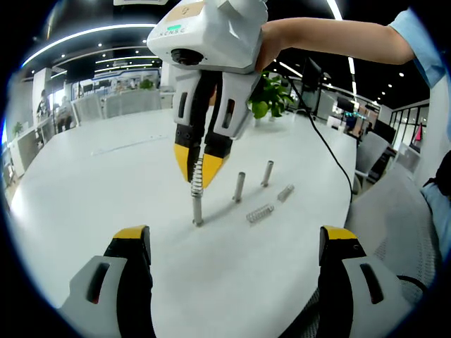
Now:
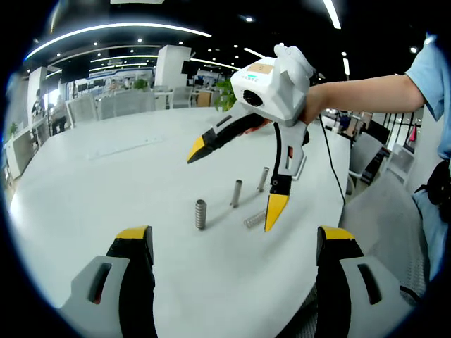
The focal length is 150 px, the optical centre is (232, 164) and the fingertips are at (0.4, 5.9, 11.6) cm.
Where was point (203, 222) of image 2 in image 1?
[200, 217]
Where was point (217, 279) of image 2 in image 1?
[217, 276]
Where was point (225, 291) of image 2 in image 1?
[225, 290]
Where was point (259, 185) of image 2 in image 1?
[264, 180]
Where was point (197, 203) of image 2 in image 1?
[193, 196]
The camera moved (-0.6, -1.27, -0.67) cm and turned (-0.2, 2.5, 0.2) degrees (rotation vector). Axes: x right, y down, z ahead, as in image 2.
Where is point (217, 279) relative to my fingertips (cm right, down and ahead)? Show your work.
Match in image 1: (217, 276)
Lens distortion: too large to triangulate
Estimated depth ≈ 14.8 cm
Right of the camera ≈ -1.9 cm
Down from the camera ≈ 14.7 cm
Offset = (right, down, depth) − fingertips = (-1.9, 14.7, 14.8) − (0.4, 5.9, 11.6) = (-2.3, 8.8, 3.2) cm
Between the fingers? no
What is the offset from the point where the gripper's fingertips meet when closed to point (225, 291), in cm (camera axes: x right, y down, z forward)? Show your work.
Match in image 1: (225, 290)
Lens distortion: too large to triangulate
Estimated depth ≈ 13.3 cm
Right of the camera ≈ -0.8 cm
Down from the camera ≈ 15.7 cm
Offset = (right, down, depth) − fingertips = (-0.8, 15.7, 13.3) − (0.4, 5.9, 11.6) = (-1.2, 9.8, 1.7) cm
Between the fingers? no
